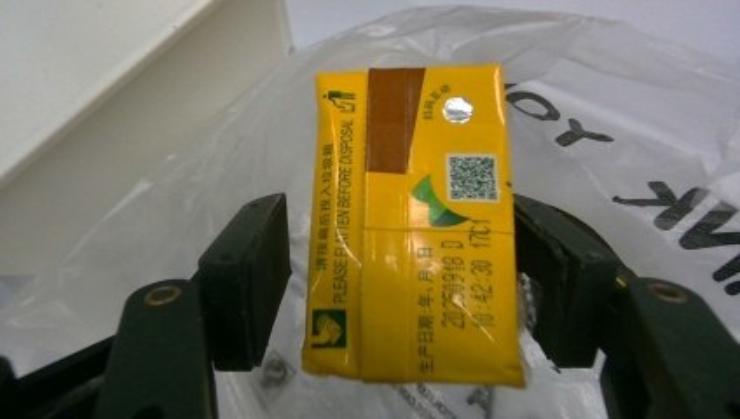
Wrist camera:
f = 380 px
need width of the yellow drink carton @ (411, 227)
Approximately 3.9 cm.
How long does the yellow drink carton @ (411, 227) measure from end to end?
Approximately 6.2 cm.
